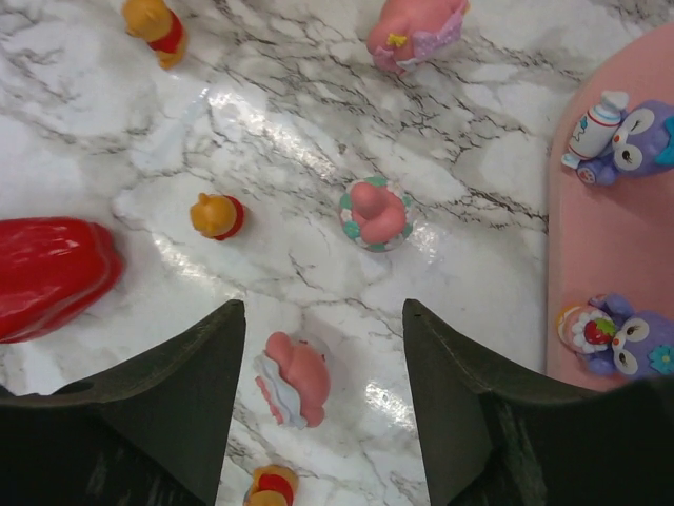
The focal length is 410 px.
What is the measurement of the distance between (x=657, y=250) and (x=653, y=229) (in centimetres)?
1.3

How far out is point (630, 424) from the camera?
38mm

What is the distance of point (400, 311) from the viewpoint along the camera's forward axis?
279mm

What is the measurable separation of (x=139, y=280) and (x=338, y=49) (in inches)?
8.11

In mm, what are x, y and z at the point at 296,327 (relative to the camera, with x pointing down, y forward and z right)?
(49, 282, -30)

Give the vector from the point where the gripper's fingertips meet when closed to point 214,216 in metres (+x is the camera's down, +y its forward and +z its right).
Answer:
(-0.041, 0.086, -0.065)

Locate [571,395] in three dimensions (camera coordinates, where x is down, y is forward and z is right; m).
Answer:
(0.022, 0.065, 0.037)

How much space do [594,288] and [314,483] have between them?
225 mm

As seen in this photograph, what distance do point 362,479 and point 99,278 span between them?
21.8 centimetres

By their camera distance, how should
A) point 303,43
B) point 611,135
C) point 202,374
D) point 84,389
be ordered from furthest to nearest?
1. point 303,43
2. point 611,135
3. point 202,374
4. point 84,389

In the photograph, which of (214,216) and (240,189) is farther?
(240,189)

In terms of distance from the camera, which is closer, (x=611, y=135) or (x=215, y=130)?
(x=611, y=135)

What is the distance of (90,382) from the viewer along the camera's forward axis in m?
0.080

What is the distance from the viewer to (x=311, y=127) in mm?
274

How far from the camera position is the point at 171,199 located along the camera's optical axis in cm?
27.9

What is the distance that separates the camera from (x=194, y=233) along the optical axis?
28.0 centimetres

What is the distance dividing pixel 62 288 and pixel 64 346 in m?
0.082

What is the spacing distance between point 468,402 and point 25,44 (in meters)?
0.352

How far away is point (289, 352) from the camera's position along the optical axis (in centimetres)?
23.6

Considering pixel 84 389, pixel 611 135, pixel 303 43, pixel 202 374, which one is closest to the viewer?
pixel 84 389

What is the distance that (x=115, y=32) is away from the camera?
0.274m

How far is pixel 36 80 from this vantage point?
0.909ft

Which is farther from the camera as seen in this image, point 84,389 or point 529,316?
point 529,316

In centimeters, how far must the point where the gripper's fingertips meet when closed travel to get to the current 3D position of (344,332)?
13.6

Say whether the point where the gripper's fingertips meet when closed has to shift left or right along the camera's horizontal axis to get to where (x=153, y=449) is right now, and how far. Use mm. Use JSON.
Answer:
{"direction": "left", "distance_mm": 29}

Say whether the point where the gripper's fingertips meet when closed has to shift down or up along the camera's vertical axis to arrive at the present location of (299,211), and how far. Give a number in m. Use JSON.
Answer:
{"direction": "up", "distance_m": 0.049}

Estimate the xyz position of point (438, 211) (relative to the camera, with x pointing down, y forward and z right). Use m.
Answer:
(-0.029, 0.274, 0.065)
